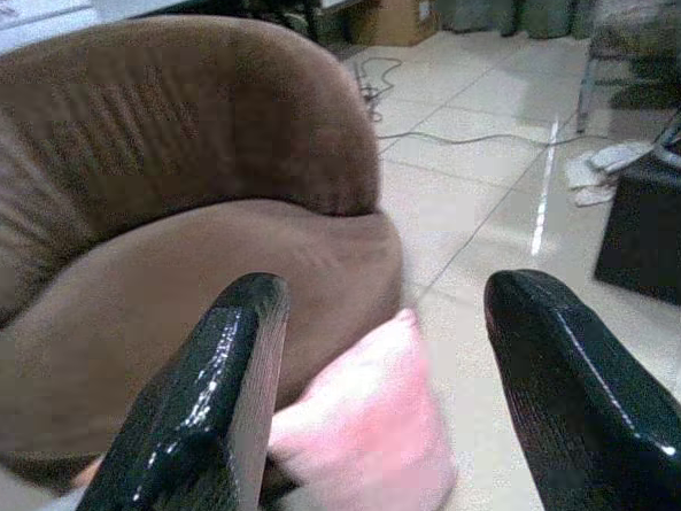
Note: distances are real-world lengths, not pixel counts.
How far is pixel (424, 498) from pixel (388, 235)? They're about 44.8 cm apart.
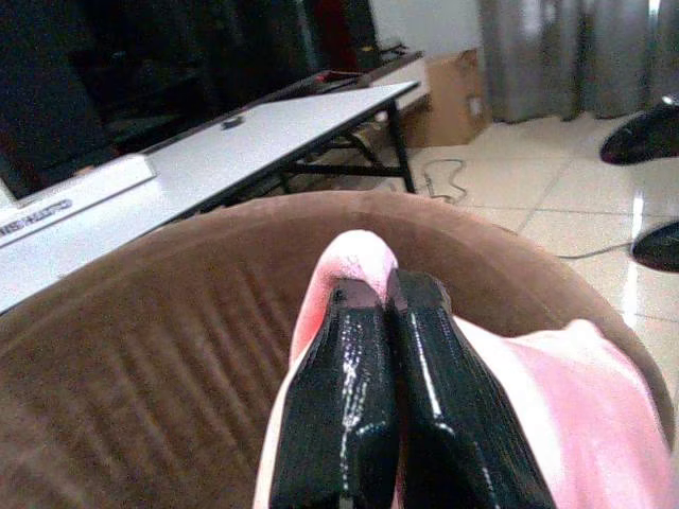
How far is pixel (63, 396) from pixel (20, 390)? They're about 4.3 cm apart.
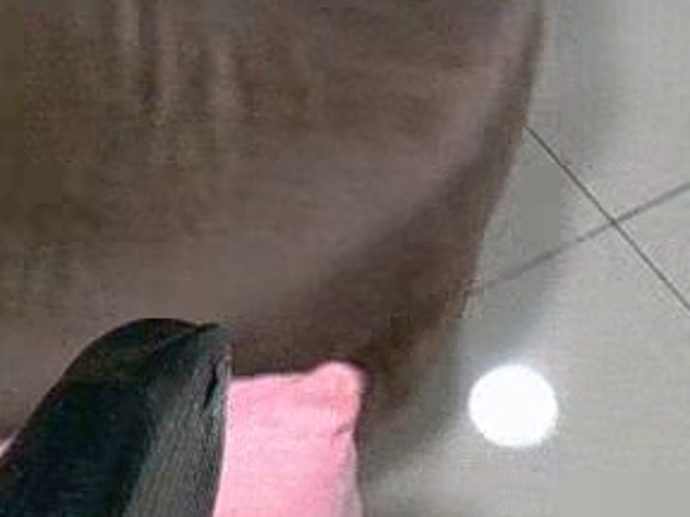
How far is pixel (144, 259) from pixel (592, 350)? They're about 48.7 cm apart.
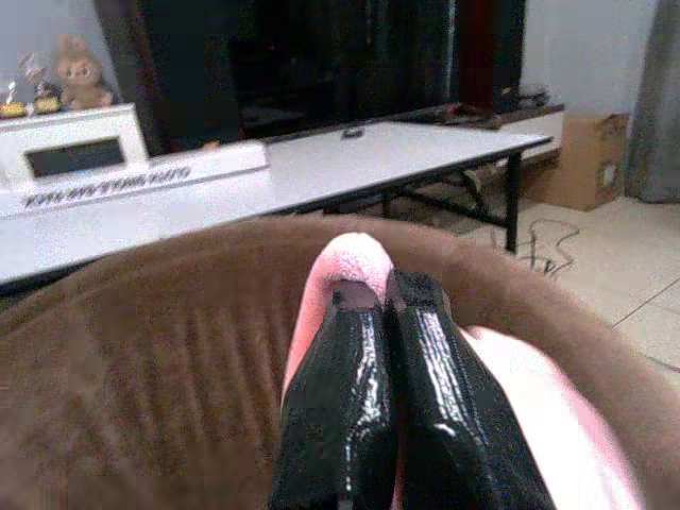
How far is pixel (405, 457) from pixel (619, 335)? They're about 47.6 cm apart.
